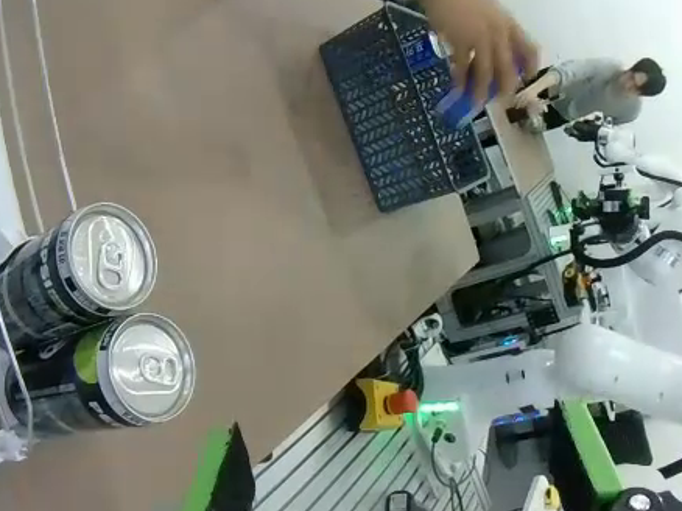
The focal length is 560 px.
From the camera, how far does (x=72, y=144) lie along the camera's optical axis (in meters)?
0.43

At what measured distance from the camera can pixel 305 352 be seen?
2.002 feet

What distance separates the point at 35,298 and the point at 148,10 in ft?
1.28

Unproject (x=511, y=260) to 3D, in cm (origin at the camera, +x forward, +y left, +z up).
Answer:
(261.8, -81.2, -2.7)

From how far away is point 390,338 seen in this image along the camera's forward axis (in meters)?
0.77

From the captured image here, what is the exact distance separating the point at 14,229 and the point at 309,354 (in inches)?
13.62

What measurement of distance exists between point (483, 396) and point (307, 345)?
48.4 centimetres

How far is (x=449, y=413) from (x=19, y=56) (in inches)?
34.36

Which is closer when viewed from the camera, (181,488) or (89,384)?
(89,384)

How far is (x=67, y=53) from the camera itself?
0.44m

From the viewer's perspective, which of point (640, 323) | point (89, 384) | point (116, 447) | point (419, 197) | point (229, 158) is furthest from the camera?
point (640, 323)

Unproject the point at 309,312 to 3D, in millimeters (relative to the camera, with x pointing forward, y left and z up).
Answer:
(634, 36, -64)

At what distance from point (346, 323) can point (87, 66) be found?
41.7cm

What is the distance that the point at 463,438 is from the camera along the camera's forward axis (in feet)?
3.30

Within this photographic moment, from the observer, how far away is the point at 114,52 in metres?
0.48

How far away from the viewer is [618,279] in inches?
104.08

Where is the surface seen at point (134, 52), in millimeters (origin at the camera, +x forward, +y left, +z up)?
(508, 205, 198)

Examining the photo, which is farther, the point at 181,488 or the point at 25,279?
the point at 181,488

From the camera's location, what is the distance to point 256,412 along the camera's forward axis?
20.54 inches

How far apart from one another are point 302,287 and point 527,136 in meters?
2.56

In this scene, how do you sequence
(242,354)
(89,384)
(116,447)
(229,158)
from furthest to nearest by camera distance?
(229,158)
(242,354)
(116,447)
(89,384)

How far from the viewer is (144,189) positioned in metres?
0.48
